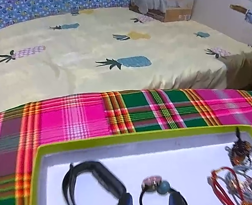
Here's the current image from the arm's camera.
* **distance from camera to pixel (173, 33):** 39.0in
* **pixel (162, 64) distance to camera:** 24.0in
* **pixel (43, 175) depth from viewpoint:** 6.9in
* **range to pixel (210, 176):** 7.7in
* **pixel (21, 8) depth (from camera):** 37.6in
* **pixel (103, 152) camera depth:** 7.9in
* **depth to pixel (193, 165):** 8.2in
